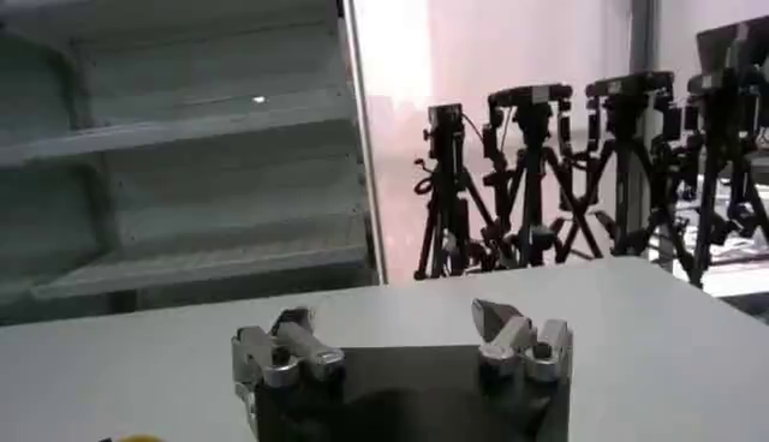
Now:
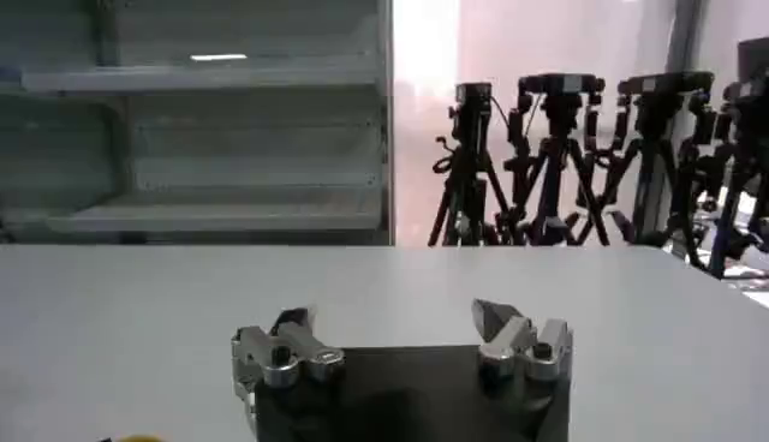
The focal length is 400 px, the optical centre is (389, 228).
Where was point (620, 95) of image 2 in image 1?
[589, 98]
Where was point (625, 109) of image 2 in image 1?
[595, 112]
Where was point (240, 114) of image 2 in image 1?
[219, 158]
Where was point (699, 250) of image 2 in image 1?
[684, 242]
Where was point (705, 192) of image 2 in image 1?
[683, 182]
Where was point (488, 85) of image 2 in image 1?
[458, 106]
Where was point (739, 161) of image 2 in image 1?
[710, 151]
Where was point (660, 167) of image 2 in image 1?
[635, 165]
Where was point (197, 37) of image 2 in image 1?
[168, 87]
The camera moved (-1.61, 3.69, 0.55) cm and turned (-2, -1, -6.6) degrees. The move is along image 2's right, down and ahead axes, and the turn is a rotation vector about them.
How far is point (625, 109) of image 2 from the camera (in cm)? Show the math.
In image 1: (595, 112)
Lens distortion: small
With the camera's turn undone = (595, 112) rotated by (2, 1, 6.6) degrees = (619, 121)
Disparity in y = 121 - 109 = 12 px
Pixels from centre = 121 - 228 = -107 px
Depth = (focal length * move down - pixels from centre * move ahead) / disparity = (400 * 3.69 - (-107) * 0.55) / 12 = (1476 - (-58.85)) / 12 = 1534.85 / 12 = 127.9 cm
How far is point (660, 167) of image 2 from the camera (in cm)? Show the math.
In image 1: (635, 165)
Lens distortion: small
With the camera's turn undone = (635, 165) rotated by (2, 1, 6.6) degrees = (653, 180)
Disparity in y = 180 - 167 = 13 px
Pixels from centre = 180 - 228 = -48 px
Depth = (focal length * move down - pixels from centre * move ahead) / disparity = (400 * 3.69 - (-48) * 0.55) / 13 = (1476 - (-26.4)) / 13 = 1502.4 / 13 = 115.6 cm
